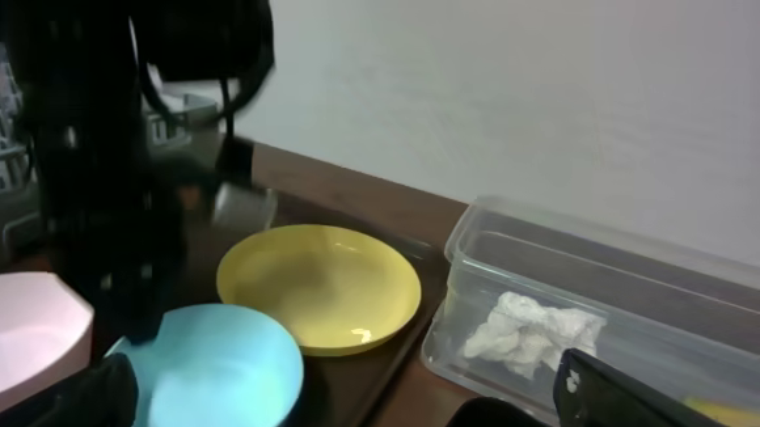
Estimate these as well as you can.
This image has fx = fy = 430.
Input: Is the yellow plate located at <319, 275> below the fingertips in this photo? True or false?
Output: False.
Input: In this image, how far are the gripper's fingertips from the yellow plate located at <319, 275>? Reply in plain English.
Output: It measures 32.3 cm.
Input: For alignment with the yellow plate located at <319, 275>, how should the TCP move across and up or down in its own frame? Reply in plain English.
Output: Go 1.9 cm left and 13.9 cm down.
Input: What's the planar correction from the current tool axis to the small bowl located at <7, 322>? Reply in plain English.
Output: Shift 25.0 cm left and 12.2 cm down.
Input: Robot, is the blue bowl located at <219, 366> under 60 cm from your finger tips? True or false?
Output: True
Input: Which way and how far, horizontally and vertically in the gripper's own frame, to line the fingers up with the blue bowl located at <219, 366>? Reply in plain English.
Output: Shift 8.5 cm left and 14.1 cm down.
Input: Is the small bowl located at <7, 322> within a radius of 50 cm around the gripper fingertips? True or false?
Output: True
